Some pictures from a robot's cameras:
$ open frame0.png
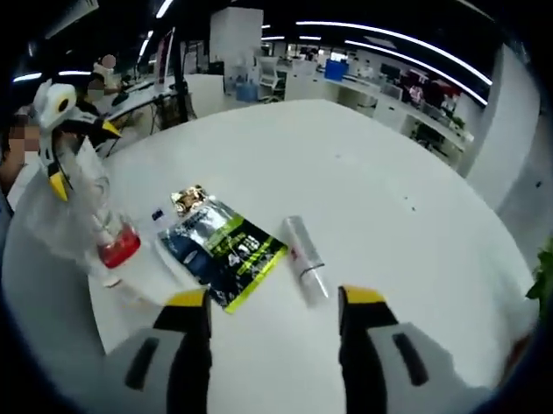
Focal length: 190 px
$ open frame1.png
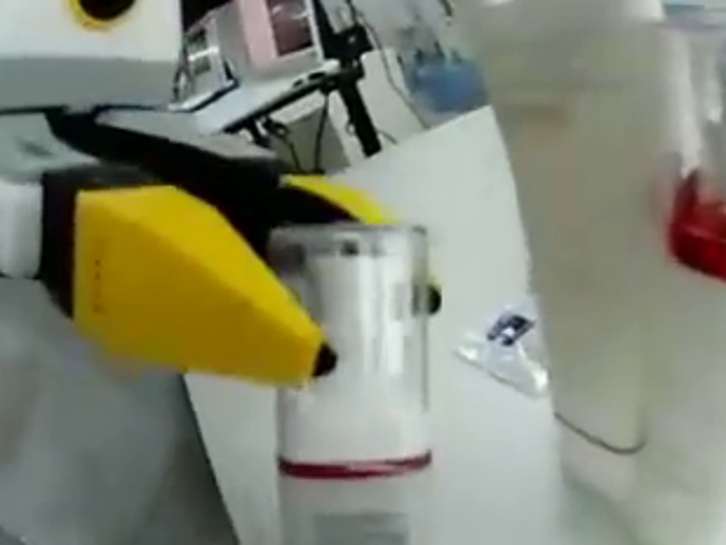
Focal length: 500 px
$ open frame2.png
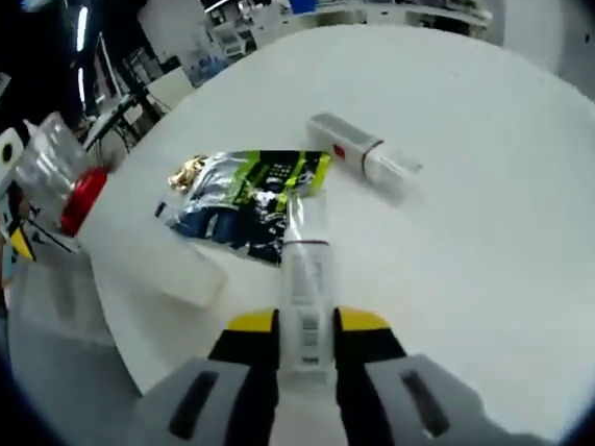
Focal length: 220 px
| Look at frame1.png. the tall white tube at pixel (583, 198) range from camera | 4.3 inches |
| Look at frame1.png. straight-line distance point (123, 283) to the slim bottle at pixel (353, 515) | 2.2 inches |
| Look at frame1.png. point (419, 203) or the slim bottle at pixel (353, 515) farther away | point (419, 203) |
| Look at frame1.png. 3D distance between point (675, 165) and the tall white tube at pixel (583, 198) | 1.0 inches |
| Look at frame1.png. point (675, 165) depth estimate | 3.4 inches |
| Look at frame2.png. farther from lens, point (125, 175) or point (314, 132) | point (125, 175) |
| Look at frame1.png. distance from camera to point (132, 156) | 5.5 inches |
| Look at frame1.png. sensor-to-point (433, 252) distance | 14.6 inches |
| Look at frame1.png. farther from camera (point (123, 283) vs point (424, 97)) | point (424, 97) |
